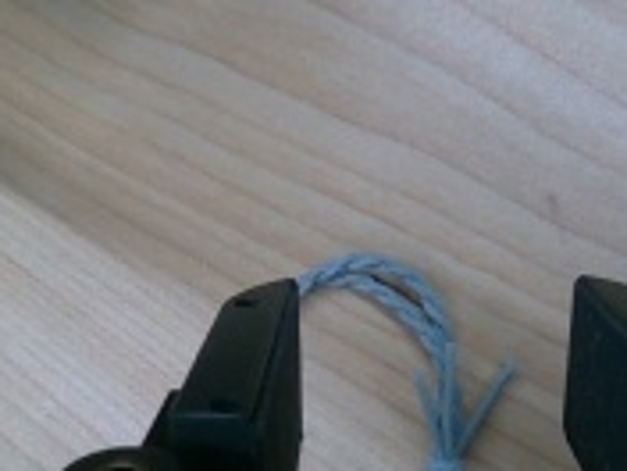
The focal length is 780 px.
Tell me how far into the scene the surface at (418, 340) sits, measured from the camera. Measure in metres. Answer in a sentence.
The estimated depth of the surface at (418, 340) from the camera is 0.142 m.
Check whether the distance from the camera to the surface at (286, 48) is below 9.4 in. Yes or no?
Yes
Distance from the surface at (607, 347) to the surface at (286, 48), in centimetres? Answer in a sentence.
The Euclidean distance from the surface at (286, 48) to the surface at (607, 347) measures 9.8 cm.
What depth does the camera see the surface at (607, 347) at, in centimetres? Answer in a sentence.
The surface at (607, 347) appears at a camera distance of 8.6 cm.
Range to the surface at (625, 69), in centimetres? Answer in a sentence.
The distance between the lens and the surface at (625, 69) is 14.4 cm.
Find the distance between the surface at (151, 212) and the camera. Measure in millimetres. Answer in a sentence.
The surface at (151, 212) is at a depth of 160 mm.
